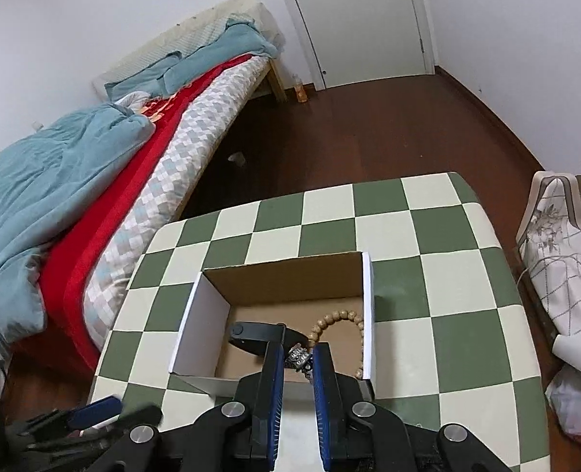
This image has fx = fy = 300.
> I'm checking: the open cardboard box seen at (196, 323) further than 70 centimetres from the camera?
No.
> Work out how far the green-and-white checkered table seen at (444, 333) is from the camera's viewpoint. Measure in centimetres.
About 25.3 centimetres.
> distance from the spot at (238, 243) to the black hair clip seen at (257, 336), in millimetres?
About 203 millimetres.
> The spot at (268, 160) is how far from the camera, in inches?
About 60.3 inches.
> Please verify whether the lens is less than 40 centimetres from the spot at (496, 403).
Yes.
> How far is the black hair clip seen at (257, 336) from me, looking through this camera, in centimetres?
About 26.1 centimetres.
